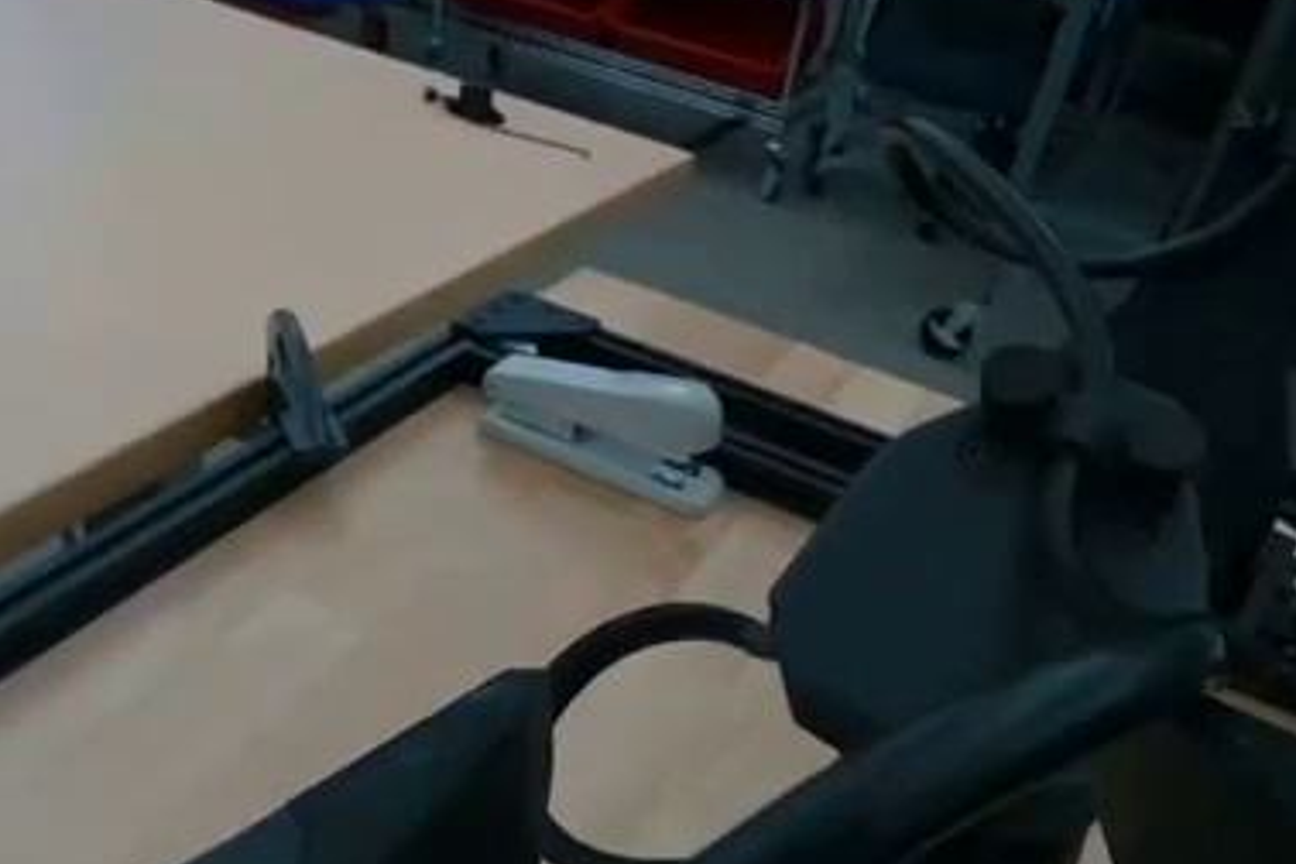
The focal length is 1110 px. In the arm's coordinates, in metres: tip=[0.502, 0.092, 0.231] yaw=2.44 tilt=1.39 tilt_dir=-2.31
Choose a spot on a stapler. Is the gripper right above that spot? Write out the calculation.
Stapler: pixel (605, 430)
Where the gripper would land: below the picture
Offset right in the picture ~ -0.028 m
Offset up in the picture ~ 0.373 m
Picture right, in the arm's axes = (cos(yaw), sin(yaw)) = (cos(2.44), sin(2.44)) = (-0.764, 0.645)
Picture up, in the arm's axes = (-sin(yaw), cos(yaw)) = (-0.645, -0.764)
Move = offset right * picture right + offset up * picture up = -0.028 * (-0.764, 0.645) + 0.373 * (-0.645, -0.764) = (-0.219, -0.303) m
Goal = tip + move = (0.502, 0.092) + (-0.219, -0.303) = (0.283, -0.211) m
Length of the move = sqrt((-0.219)**2 + (-0.303)**2) = 0.374 m
Lined up (within 0.02 m)? 0.374 >= 0.02, so no
